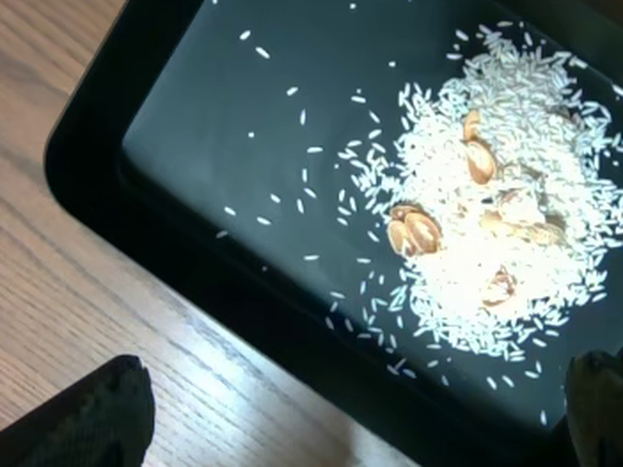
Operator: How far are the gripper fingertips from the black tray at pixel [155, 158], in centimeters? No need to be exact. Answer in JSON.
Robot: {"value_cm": 21}
